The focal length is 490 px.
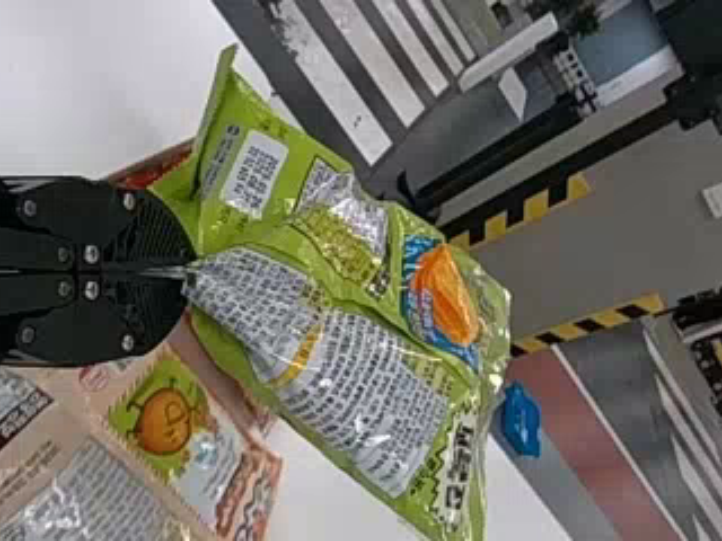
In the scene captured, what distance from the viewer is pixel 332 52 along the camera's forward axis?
2.606 meters

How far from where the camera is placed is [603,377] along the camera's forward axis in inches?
157.23

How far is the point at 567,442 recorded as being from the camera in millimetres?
2878

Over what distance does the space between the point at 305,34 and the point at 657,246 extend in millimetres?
1886

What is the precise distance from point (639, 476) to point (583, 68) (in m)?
11.836

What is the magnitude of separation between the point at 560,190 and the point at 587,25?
12667 mm

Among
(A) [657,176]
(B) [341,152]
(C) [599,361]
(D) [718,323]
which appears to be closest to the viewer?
(A) [657,176]

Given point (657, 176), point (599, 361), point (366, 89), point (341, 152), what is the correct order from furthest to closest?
point (599, 361), point (366, 89), point (341, 152), point (657, 176)

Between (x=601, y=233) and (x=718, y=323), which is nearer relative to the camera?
(x=601, y=233)

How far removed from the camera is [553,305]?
89.70 inches

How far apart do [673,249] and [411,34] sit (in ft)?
9.058

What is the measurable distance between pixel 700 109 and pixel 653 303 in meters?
1.245

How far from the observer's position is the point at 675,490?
14.176 ft

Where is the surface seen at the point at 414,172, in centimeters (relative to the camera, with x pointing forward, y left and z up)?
(280.9, -29.7, 56.0)

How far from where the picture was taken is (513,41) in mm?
4495

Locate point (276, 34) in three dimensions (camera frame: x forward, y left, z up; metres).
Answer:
(2.215, 0.390, 1.080)

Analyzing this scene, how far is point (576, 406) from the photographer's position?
10.665 feet

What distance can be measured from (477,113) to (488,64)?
470 millimetres

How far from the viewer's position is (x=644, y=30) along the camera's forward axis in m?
11.929

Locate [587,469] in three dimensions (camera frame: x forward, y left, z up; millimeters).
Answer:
(2956, -1343, -1189)

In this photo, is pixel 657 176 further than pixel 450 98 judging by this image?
No

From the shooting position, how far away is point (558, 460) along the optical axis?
2674 millimetres

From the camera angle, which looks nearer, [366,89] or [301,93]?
[301,93]
